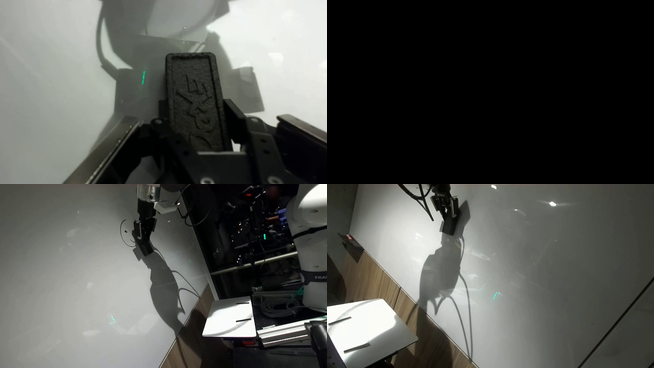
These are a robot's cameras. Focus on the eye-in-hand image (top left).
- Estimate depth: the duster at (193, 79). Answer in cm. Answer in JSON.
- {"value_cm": 15.2}
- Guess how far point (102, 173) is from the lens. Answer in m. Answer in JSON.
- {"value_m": 0.081}
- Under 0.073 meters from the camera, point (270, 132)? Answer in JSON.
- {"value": false}
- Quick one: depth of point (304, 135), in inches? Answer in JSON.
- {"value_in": 4.2}
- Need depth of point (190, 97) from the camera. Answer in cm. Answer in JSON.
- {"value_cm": 14.5}
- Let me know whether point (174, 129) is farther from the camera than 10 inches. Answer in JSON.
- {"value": false}
